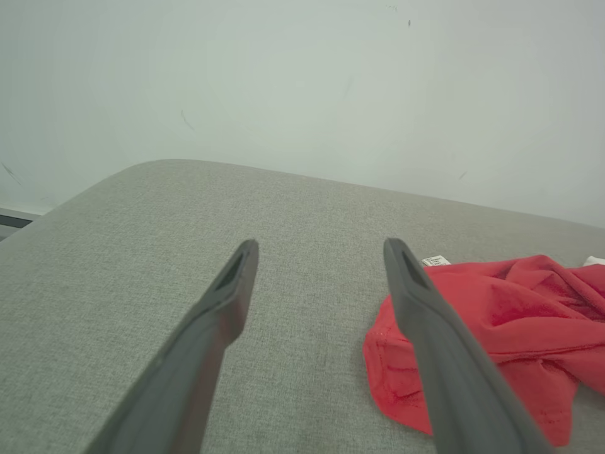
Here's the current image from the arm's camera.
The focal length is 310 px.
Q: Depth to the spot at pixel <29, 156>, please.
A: 71.5 cm
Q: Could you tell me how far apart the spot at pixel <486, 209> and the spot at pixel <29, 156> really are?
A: 96.1 cm
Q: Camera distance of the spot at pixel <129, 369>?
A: 19.2 cm
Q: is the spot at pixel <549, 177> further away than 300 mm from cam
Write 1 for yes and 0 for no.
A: 1
